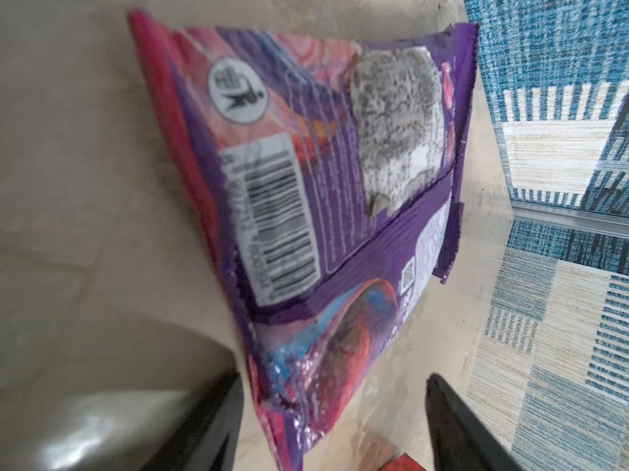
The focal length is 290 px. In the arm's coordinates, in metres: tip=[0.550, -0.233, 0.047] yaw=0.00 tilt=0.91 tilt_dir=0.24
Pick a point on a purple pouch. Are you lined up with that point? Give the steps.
Purple pouch: at (337, 177)
Where the gripper would land, going straight down: (329, 391)
Offset right in the image ≈ 0.000 m
Offset up in the image ≈ 0.066 m
Image right, in the arm's axes = (cos(yaw), sin(yaw)) = (cos(0.00), sin(0.00)) = (1.000, 0.000)
Image up, in the arm's axes = (-sin(yaw), cos(yaw)) = (0.000, 1.000)
Move = offset right × image right + offset up × image up = 0.000 × (1.000, 0.000) + 0.066 × (0.000, 1.000) = (0.000, 0.066) m
Target = tip + move = (0.550, -0.233) + (0.000, 0.066) = (0.550, -0.167) m
Length of the move = √(0.000² + 0.066²) = 0.066 m
Lined up (within 0.02 m)? 0.066 ≥ 0.02, so no
